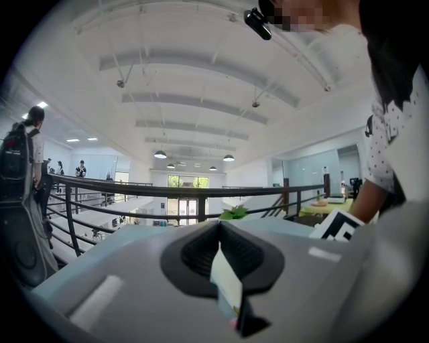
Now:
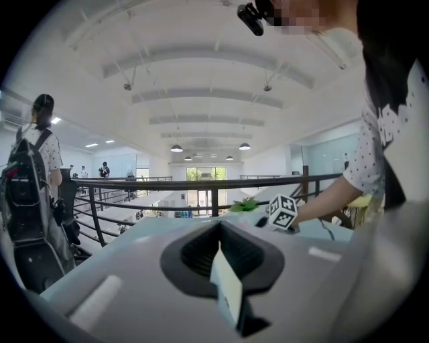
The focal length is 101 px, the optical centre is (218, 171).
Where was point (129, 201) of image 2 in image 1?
[106, 206]
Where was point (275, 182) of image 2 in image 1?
[260, 192]
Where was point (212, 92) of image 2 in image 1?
[203, 103]
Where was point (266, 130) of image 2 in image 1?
[250, 143]
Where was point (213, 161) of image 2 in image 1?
[196, 171]
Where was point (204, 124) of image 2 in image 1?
[190, 132]
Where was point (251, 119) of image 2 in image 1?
[236, 132]
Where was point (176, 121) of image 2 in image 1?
[163, 127]
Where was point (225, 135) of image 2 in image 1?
[210, 146]
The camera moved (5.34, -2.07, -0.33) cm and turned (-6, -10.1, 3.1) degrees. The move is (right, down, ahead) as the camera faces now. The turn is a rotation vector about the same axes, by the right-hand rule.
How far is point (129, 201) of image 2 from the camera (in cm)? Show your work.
Match in image 1: (106, 206)
Lens distortion: too large to triangulate
Depth by eye ≈ 310.8 cm
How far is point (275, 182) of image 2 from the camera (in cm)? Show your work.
Match in image 1: (260, 192)
Lens distortion: too large to triangulate
Depth by eye ≈ 93.1 cm
